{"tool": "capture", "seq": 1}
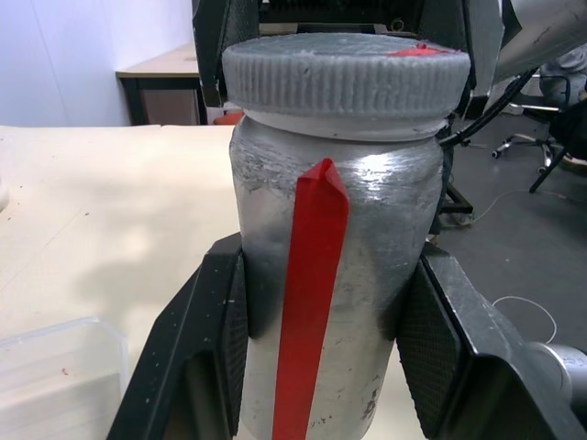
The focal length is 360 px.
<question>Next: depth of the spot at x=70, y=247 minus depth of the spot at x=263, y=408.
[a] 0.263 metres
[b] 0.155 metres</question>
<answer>[a] 0.263 metres</answer>
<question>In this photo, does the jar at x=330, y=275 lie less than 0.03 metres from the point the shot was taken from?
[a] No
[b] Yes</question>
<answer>[a] No</answer>
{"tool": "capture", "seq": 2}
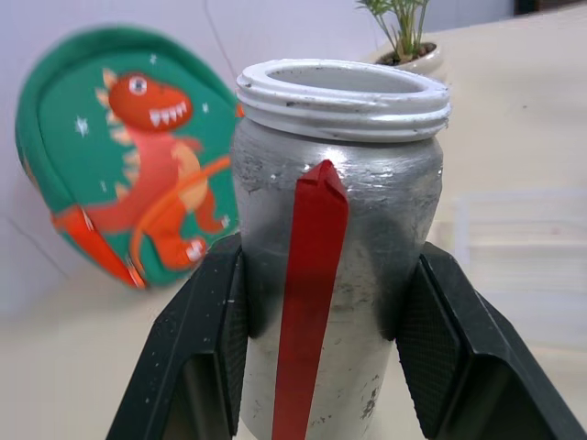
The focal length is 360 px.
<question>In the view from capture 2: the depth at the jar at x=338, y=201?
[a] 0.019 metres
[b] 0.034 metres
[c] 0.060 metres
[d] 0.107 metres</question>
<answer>[c] 0.060 metres</answer>
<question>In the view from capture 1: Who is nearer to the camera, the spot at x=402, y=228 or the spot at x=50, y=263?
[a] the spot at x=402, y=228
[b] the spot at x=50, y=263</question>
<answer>[a] the spot at x=402, y=228</answer>
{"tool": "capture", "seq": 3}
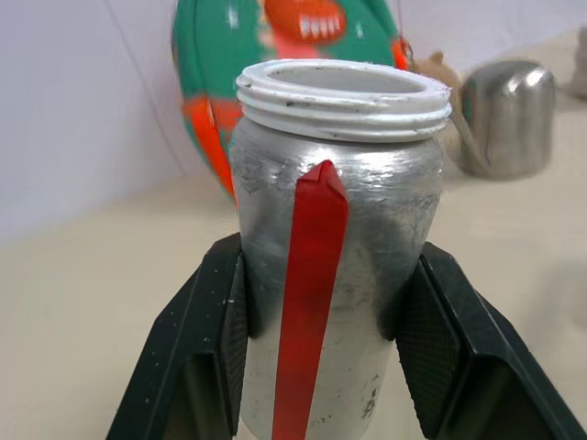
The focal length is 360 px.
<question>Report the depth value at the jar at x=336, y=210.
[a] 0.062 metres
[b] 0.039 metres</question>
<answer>[a] 0.062 metres</answer>
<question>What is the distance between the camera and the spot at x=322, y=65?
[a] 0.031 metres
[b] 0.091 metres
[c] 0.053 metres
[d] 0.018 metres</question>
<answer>[b] 0.091 metres</answer>
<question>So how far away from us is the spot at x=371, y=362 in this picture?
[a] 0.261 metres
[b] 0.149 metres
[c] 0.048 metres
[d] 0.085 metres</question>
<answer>[d] 0.085 metres</answer>
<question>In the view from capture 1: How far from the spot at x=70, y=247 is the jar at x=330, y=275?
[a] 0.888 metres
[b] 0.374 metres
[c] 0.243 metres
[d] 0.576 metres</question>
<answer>[b] 0.374 metres</answer>
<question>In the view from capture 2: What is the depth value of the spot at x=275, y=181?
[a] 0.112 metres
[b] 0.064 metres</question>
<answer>[b] 0.064 metres</answer>
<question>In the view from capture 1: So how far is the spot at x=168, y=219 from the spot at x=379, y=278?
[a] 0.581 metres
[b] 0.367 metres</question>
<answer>[b] 0.367 metres</answer>
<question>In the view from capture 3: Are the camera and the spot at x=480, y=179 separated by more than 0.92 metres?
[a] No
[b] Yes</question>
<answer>[a] No</answer>
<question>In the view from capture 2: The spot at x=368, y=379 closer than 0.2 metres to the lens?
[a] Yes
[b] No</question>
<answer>[a] Yes</answer>
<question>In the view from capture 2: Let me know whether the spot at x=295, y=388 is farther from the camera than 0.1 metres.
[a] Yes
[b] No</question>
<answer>[b] No</answer>
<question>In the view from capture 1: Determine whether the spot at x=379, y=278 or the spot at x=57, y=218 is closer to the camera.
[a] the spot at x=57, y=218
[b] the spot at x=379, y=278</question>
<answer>[b] the spot at x=379, y=278</answer>
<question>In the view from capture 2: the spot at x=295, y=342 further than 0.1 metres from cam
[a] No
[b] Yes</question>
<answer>[a] No</answer>
